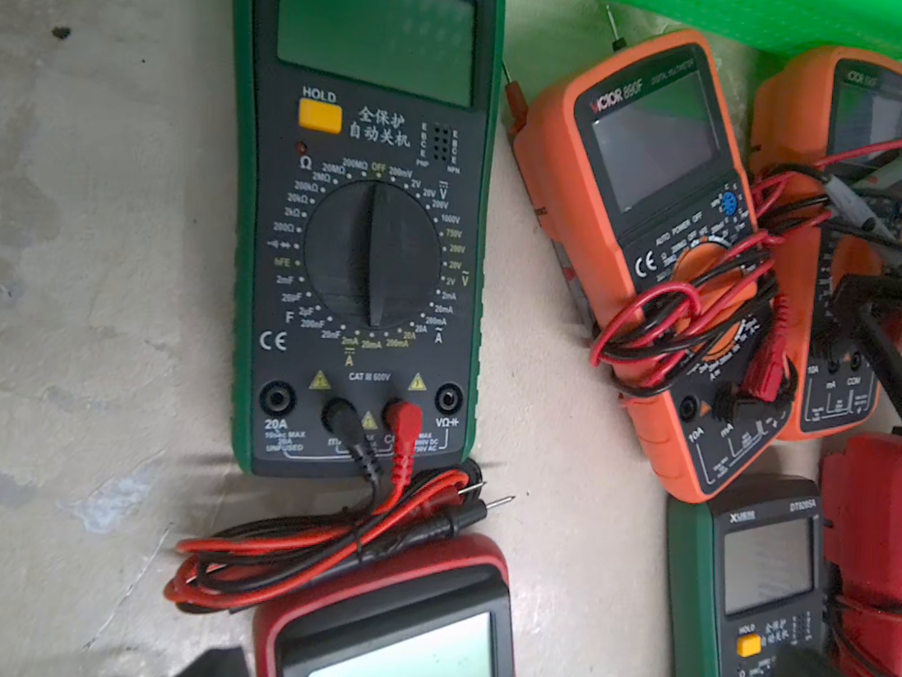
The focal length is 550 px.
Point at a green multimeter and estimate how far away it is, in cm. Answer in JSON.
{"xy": [370, 9], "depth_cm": 17.2}
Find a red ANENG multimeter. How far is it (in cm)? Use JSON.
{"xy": [386, 663], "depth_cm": 17.6}
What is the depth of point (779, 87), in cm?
25.6
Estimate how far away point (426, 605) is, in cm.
18.3
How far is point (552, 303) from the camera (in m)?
0.23
